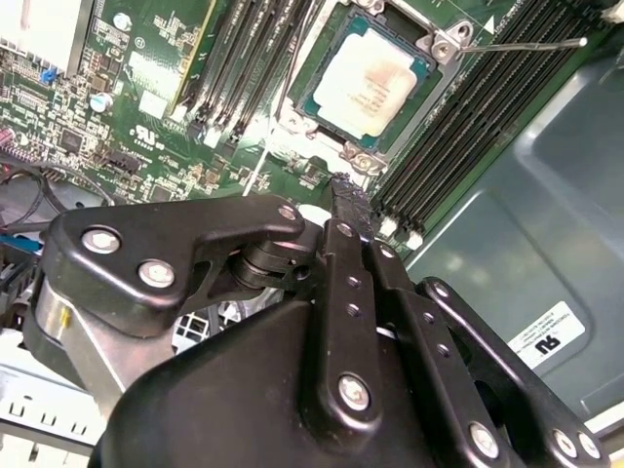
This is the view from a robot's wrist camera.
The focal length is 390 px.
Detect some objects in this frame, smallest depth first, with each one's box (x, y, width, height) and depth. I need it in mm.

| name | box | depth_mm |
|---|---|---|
| black memory slot | [181, 0, 72, 106] | 188 |
| black memory slot | [217, 0, 88, 127] | 189 |
| black memory slot | [201, 0, 64, 115] | 192 |
| black memory slot | [209, 0, 67, 116] | 196 |
| metal CPU socket | [300, 14, 133, 135] | 196 |
| black memory slot | [399, 12, 166, 201] | 197 |
| black memory slot | [405, 20, 173, 198] | 199 |
| black memory slot | [384, 15, 164, 191] | 209 |
| black memory slot | [233, 12, 71, 124] | 210 |
| green motherboard | [0, 0, 531, 205] | 213 |
| black memory slot | [373, 0, 174, 206] | 233 |

